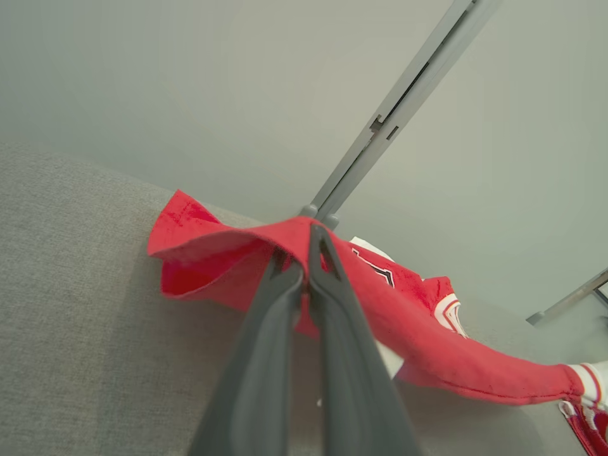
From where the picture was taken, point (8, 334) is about 161 mm away.
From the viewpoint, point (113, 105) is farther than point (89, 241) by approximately 323 mm.
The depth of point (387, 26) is 535 mm.
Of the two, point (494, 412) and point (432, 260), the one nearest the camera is point (494, 412).
